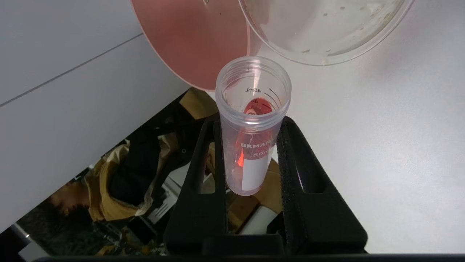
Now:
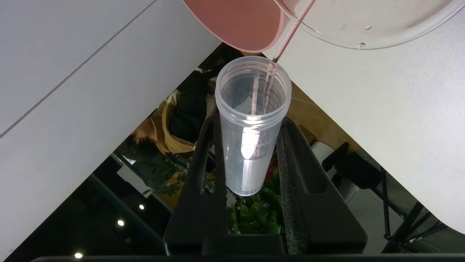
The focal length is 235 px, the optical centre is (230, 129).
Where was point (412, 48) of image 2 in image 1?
[351, 95]
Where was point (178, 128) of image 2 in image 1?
[120, 189]
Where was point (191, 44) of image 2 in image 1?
[147, 98]
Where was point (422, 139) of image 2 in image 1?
[366, 180]
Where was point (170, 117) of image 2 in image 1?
[112, 175]
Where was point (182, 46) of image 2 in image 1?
[138, 98]
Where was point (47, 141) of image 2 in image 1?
out of view
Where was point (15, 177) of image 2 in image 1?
out of view
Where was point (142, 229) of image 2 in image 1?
out of view
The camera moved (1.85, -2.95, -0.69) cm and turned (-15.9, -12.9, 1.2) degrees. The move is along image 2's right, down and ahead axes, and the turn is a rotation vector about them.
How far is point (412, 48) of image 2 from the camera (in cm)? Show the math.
Match in image 1: (351, 95)
Lens distortion: small
Without the rotation = (351, 95) rotated by (15.9, 12.9, -1.2) degrees = (444, 7)
Parallax in y = 7 − 48 = -41 px
Pixels from centre = 7 − 129 = -122 px
Depth = (focal length × move down − pixels from centre × move ahead) / parallax = (235 × (-2.95) − (-122) × (-0.69)) / (-41) = (-693.25 − 84.18) / (-41) = -777.43 / (-41) = 19.0 cm
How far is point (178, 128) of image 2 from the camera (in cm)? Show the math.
Match in image 1: (120, 189)
Lens distortion: small
Without the rotation = (120, 189) rotated by (15.9, 12.9, -1.2) degrees = (182, 122)
Parallax in y = 122 − 128 = -6 px, too small to triangulate
Estimated depth ≈ 109.0 cm
